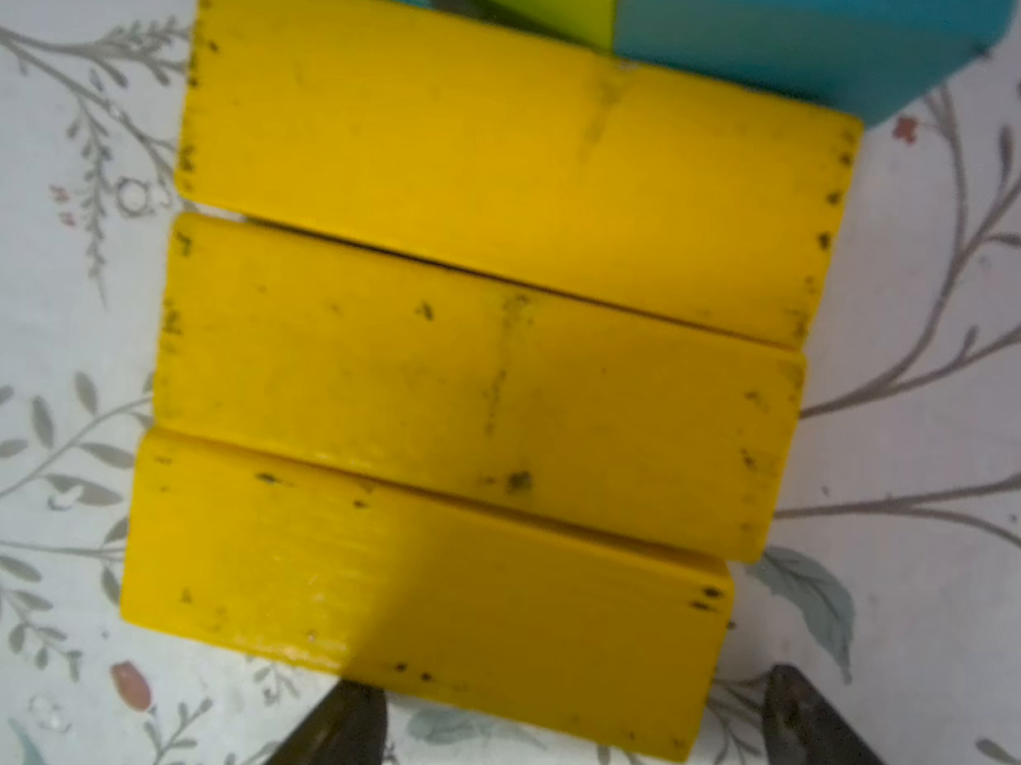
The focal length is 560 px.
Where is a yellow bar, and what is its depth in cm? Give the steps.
Position in the image: (386, 124)
Endpoints: (189, 76), (835, 233)
Size in the image = sqrt((835 - 189)**2 + (233 - 76)**2) = 665 px
Real size ~ 8.9 cm
Depth = focal length * real size / size in the image = 560 * 8.9 / 665 = 7.5 cm
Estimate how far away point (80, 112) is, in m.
0.090
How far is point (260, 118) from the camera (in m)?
0.075
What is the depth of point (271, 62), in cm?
7.4
